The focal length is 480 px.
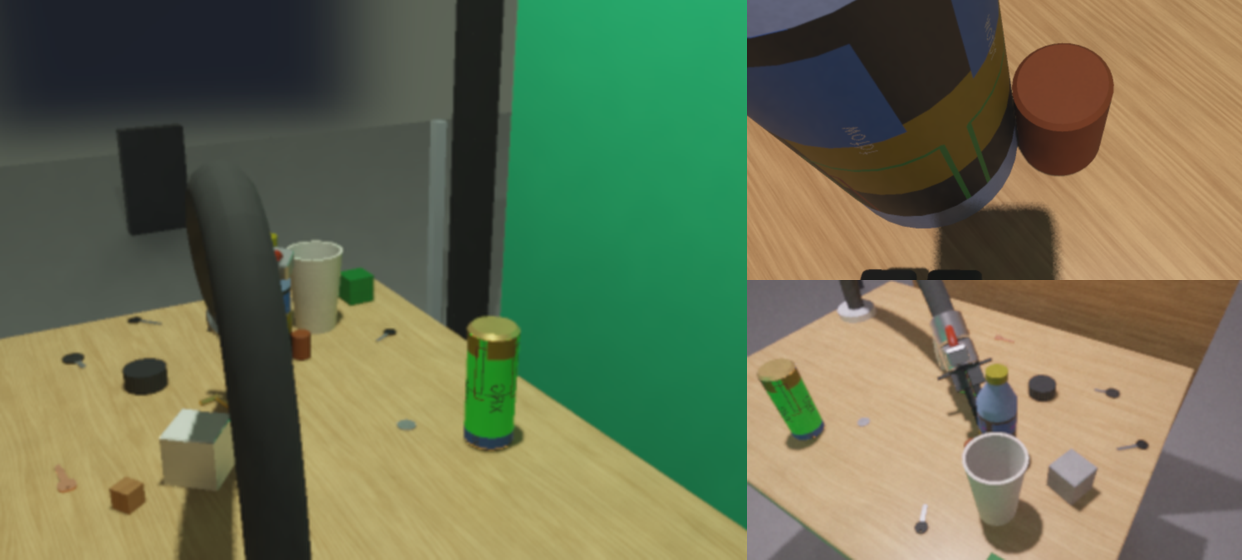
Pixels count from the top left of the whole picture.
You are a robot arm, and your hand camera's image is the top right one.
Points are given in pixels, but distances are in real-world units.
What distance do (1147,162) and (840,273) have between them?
98 millimetres

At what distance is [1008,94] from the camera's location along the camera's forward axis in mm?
118

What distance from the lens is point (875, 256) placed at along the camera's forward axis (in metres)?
0.142

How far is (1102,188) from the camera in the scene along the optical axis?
143mm

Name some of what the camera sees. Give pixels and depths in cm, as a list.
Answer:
- cylinder (1061, 107): 11.7 cm

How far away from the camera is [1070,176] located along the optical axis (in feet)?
0.479

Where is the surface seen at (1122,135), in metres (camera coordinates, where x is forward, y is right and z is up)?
(0.149, 0.040, 0.001)

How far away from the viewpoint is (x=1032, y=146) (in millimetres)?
132

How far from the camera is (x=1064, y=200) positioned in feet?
0.469

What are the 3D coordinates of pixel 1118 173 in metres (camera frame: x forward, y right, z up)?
(0.144, 0.037, -0.010)

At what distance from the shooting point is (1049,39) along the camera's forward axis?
0.166 meters

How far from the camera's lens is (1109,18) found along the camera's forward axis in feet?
0.548
